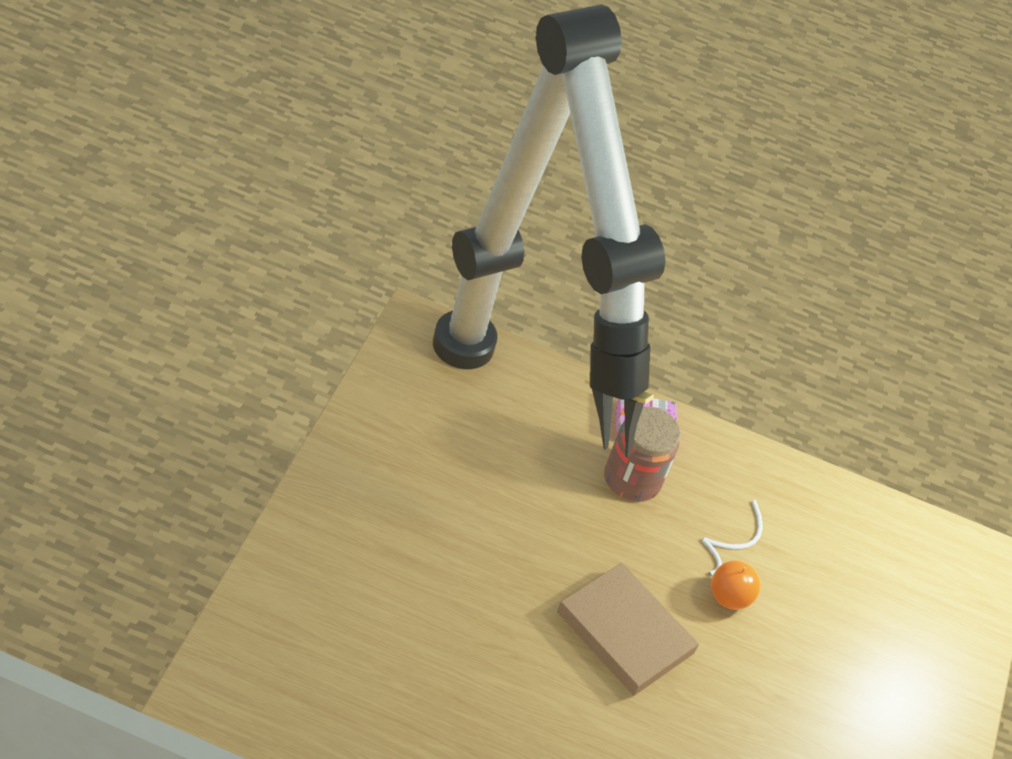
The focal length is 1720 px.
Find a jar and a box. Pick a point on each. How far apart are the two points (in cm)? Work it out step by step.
Jar: pixel (645, 456), depth ≈ 222.8 cm
Box: pixel (627, 628), depth ≈ 214.0 cm
Offset across the image ≈ 21.1 cm
Depth offset = 222.8 − 214.0 = 8.8 cm
Total distance = √(offset across the image² + depth offset²) = √(21.1² + 8.8²) = 22.9 cm
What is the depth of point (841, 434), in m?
3.305
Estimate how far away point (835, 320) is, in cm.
350.4
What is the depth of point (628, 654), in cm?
211.5
